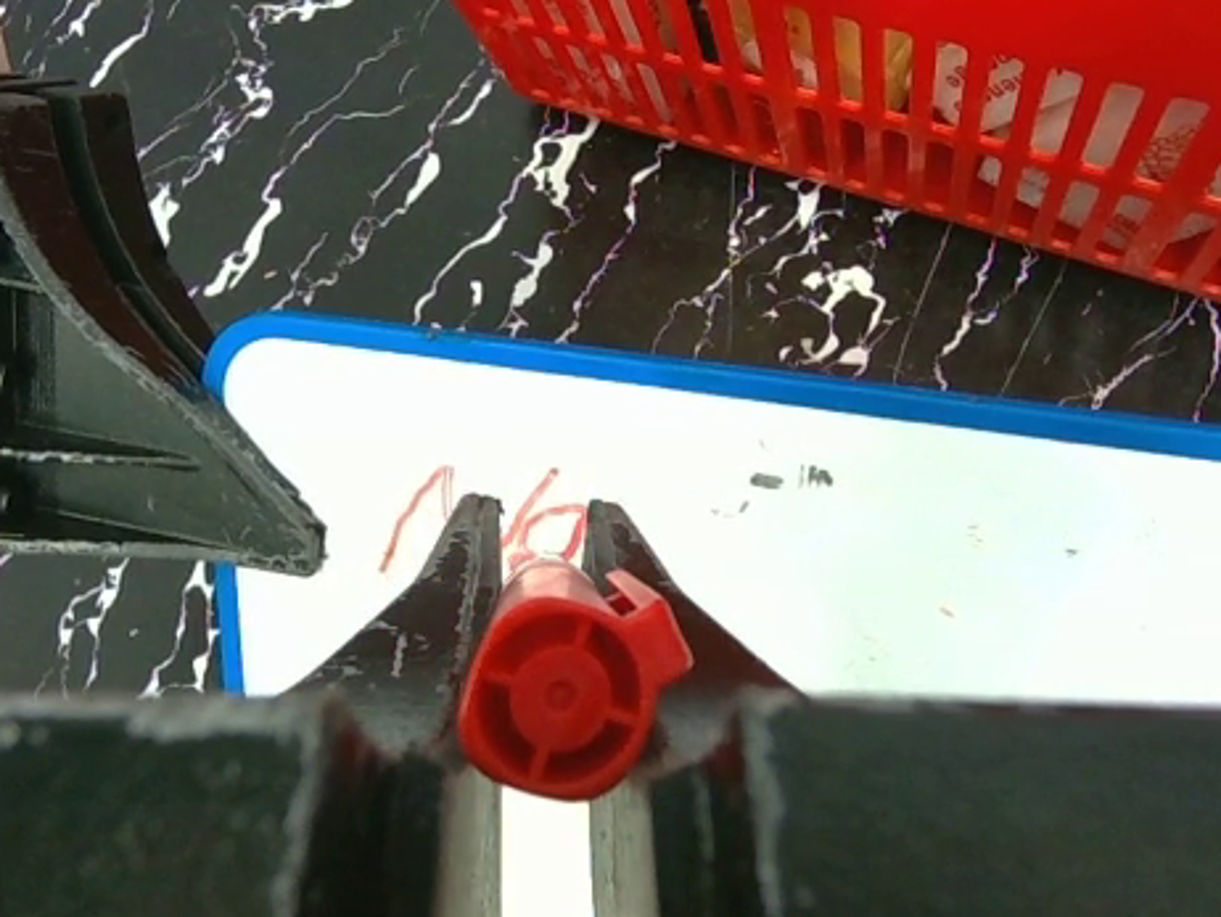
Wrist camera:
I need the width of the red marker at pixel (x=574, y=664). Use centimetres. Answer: 1.4
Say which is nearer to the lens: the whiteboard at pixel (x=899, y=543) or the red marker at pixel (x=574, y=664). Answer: red marker
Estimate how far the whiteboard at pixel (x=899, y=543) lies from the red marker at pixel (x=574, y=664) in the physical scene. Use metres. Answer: 0.142
